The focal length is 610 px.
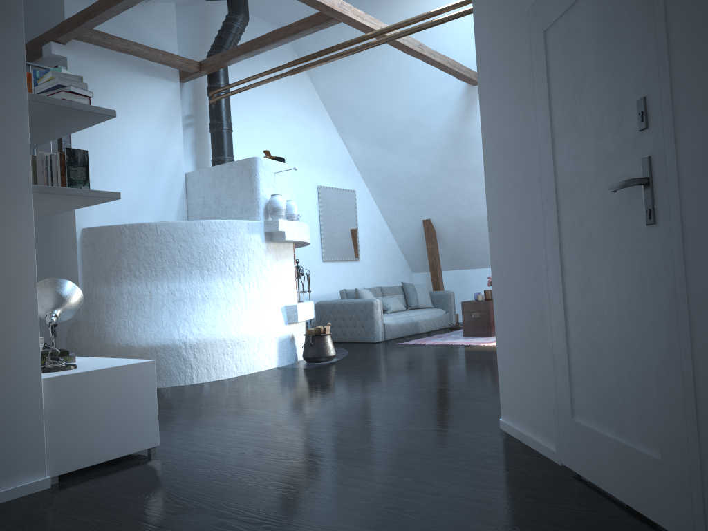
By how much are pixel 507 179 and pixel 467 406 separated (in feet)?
5.39

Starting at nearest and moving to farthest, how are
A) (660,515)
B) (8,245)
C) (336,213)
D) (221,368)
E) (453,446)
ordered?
(660,515)
(8,245)
(453,446)
(221,368)
(336,213)

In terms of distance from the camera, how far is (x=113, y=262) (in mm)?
6168

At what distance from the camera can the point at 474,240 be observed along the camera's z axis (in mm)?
10547

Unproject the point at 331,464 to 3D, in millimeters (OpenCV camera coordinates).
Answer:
(-107, 952, 2925)

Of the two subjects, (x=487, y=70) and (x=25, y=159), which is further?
(x=487, y=70)

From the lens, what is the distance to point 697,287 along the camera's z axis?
1741 mm

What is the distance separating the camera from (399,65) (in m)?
8.87

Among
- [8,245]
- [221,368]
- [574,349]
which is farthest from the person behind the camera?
[221,368]

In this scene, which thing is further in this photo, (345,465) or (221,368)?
(221,368)

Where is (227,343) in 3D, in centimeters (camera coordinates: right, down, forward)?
(-124, 77, 603)

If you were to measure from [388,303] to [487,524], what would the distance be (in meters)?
7.39

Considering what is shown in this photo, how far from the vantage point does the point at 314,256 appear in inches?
375

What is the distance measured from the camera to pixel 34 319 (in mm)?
2855

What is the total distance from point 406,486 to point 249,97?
7104mm

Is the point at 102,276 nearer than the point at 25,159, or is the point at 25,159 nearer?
the point at 25,159

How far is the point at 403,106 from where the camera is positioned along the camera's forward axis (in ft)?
30.6

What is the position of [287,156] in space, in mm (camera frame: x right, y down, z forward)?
(-988, -1630, 9179)

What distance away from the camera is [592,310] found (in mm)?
2343

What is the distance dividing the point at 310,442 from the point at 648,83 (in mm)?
2421

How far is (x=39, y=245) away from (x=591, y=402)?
6.19m

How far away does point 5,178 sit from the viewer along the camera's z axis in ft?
9.17

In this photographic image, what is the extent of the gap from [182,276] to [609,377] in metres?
4.73
